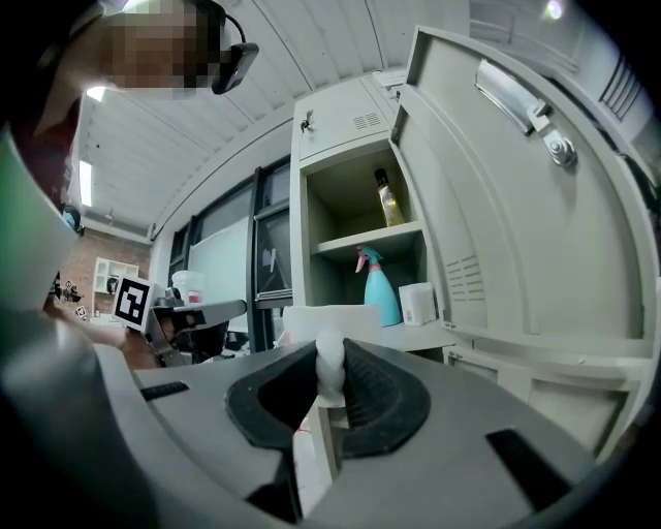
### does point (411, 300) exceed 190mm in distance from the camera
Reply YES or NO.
YES.

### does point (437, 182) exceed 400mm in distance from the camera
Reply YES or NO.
NO.

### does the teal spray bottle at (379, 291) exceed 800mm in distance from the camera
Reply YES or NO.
NO.

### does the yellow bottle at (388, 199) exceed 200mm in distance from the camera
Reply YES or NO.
YES.

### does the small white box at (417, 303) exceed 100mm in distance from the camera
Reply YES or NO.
YES.

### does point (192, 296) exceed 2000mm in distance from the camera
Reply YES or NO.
NO.

